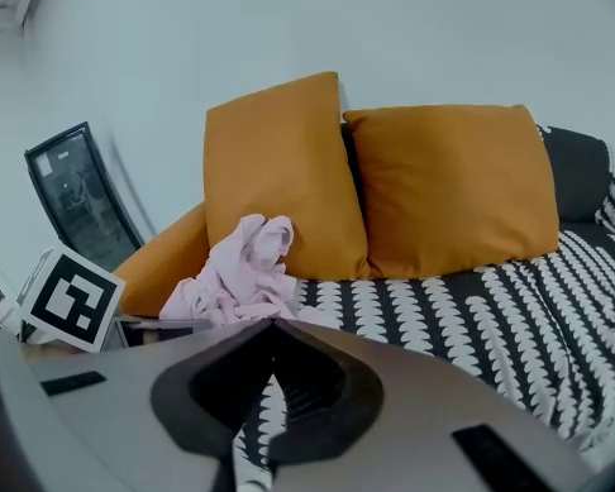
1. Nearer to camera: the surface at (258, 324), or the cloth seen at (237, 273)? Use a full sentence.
From the camera's viewpoint, the closer of the surface at (258, 324) and the cloth seen at (237, 273) is the surface at (258, 324).
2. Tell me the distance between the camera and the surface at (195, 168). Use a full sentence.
Relative to the camera, the surface at (195, 168) sits at a depth of 62.8 centimetres.
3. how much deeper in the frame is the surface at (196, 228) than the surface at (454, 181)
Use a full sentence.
The depth of the surface at (196, 228) exceeds that of the surface at (454, 181) by 10.0 centimetres.
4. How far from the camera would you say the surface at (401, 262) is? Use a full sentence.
The distance from the camera to the surface at (401, 262) comes out to 34.3 centimetres.
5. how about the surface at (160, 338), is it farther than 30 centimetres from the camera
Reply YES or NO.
NO
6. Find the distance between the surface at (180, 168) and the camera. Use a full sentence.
In this image, the depth of the surface at (180, 168) is roughly 63.8 centimetres.
